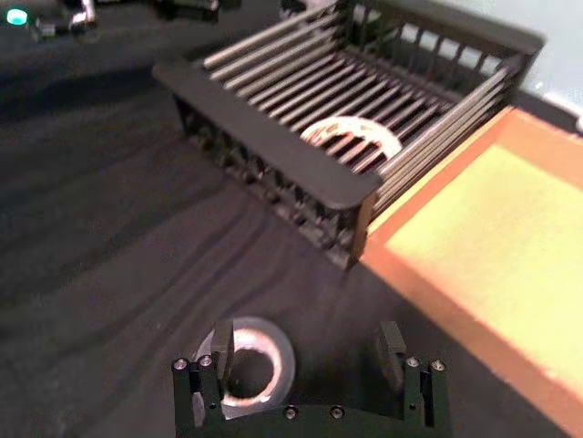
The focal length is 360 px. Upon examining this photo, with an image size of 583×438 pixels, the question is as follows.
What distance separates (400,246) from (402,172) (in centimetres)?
6.4

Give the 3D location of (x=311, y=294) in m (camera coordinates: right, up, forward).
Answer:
(0.012, -0.051, 0.263)

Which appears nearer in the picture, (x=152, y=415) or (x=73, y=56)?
(x=152, y=415)

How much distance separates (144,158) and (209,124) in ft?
0.251

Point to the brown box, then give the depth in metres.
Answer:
(492,247), 0.281 metres

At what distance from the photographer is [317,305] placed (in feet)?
0.846

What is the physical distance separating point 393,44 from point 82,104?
369mm

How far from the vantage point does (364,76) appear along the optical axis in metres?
0.416

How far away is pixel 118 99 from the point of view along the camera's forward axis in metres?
0.421

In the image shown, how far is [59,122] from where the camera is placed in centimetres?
39.6

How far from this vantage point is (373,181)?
0.711 feet

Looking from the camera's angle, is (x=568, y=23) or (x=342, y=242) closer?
(x=342, y=242)

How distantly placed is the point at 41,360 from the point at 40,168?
0.668 ft

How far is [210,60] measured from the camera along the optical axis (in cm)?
31.7

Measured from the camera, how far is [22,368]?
0.777 ft

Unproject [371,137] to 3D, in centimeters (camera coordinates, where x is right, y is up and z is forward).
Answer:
(7.3, 8.2, 33.8)

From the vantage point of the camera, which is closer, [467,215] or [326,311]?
[326,311]

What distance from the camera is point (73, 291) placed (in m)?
0.270
